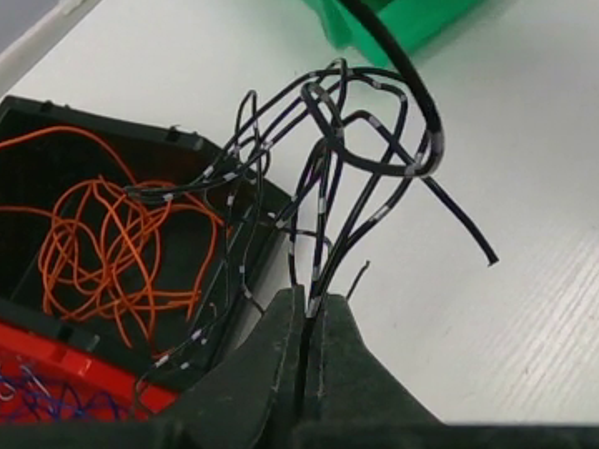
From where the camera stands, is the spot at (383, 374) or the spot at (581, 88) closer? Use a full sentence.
Comparing the spot at (383, 374) and the spot at (581, 88), the smaller distance from the camera belongs to the spot at (383, 374).
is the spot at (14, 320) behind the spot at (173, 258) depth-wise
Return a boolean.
false
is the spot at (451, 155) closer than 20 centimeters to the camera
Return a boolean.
false
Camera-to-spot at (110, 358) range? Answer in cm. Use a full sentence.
The z-distance from the camera to the spot at (110, 358) is 30.1 centimeters.
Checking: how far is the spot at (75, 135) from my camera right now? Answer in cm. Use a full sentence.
The photo places the spot at (75, 135) at a depth of 37.4 centimeters.
